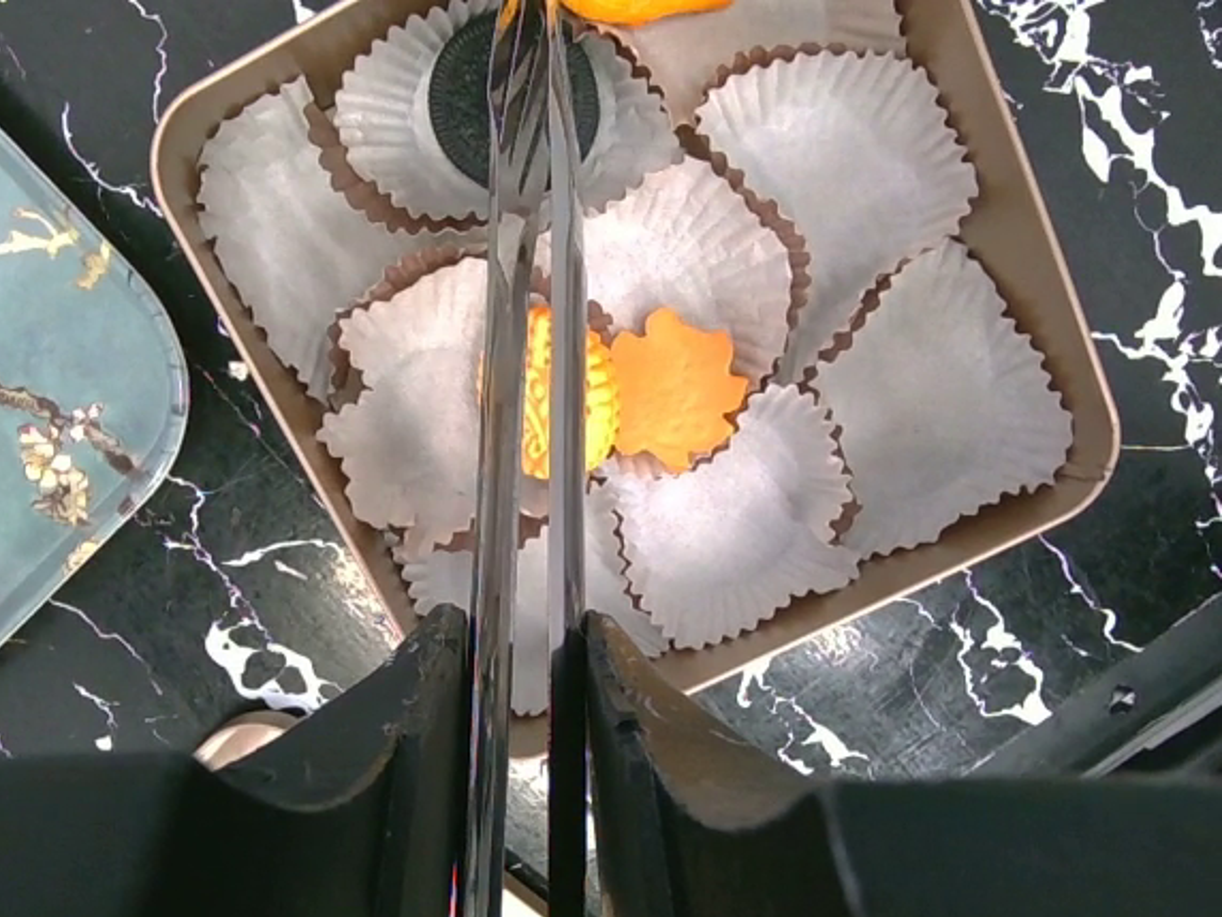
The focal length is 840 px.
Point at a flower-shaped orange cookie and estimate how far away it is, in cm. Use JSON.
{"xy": [678, 390], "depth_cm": 23.2}
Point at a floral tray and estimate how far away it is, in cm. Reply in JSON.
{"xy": [9, 449], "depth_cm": 25.4}
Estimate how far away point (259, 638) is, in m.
0.272
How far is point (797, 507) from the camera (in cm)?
23.6
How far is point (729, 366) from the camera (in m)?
0.231
